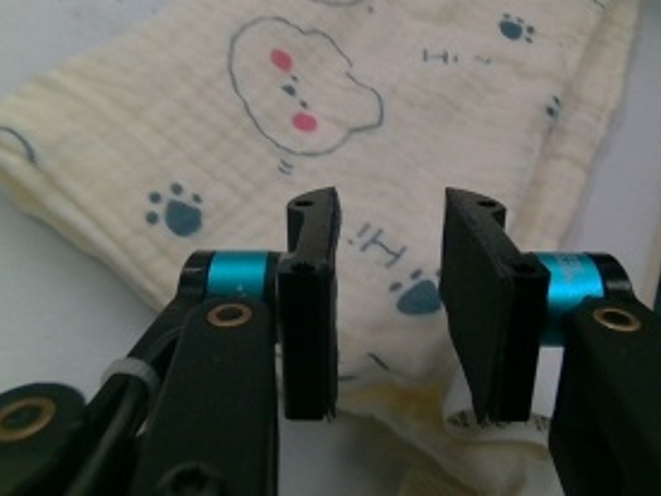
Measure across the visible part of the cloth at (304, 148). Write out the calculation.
Actual size ≈ 16.9 cm
Opposite edges: (35, 79), (571, 217)
Size in the image = sqrt((571 - 35)^2 + (217 - 79)^2) = 553 px
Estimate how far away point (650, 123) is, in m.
0.202
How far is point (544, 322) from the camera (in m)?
0.076
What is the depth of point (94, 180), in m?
0.129
